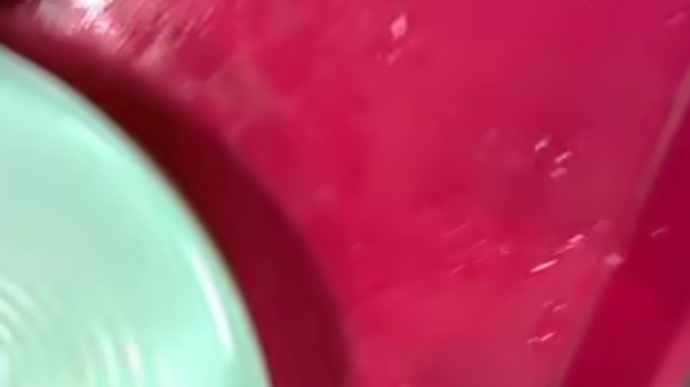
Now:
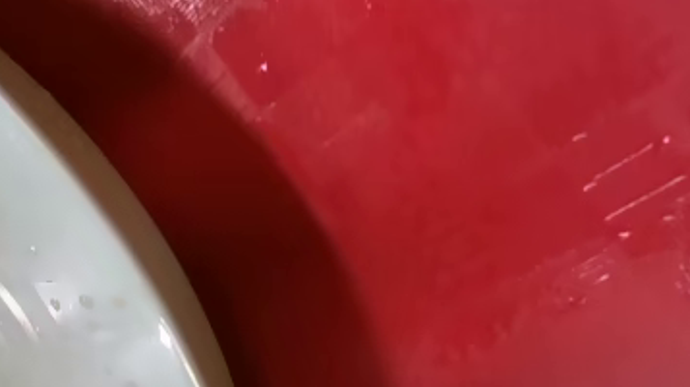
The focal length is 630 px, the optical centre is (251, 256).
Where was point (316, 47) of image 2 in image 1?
[296, 148]
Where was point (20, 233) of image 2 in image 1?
[94, 238]
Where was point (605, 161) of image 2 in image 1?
[447, 227]
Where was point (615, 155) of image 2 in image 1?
[452, 224]
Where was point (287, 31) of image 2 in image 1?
[280, 137]
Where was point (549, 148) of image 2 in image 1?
[418, 217]
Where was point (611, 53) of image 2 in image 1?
[450, 171]
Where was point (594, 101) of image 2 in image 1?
[441, 194]
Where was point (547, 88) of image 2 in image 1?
[418, 185]
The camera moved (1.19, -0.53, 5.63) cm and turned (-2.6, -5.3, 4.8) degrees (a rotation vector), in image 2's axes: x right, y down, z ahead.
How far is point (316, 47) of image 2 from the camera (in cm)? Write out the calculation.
In image 1: (296, 148)
Lens distortion: small
With the camera's turn undone = (296, 148) rotated by (2.6, 5.3, -4.8) degrees = (345, 111)
Disparity in y = 111 − 47 = 64 px
Pixels from centre = 111 − 256 = -145 px
Depth = (focal length × move down − pixels from centre × move ahead) ÷ disparity = (630 × (-0.53) − (-145) × 5.63) ÷ 64 = (-333.9 − (-816.35)) ÷ 64 = 482.45 ÷ 64 = 7.5 cm
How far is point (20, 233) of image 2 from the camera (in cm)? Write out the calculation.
In image 1: (94, 238)
Lens distortion: small
With the camera's turn undone = (94, 238) rotated by (2.6, 5.3, -4.8) degrees = (152, 221)
Disparity in x = 152 − 20 = 132 px
Pixels from centre = 152 − 251 = -99 px
Depth = (focal length × move right − pixels from centre × move ahead) ÷ disparity = (630 × 1.19 − (-99) × 5.63) ÷ 132 = (749.7 − (-557.37)) ÷ 132 = 1307.07 ÷ 132 = 9.9 cm
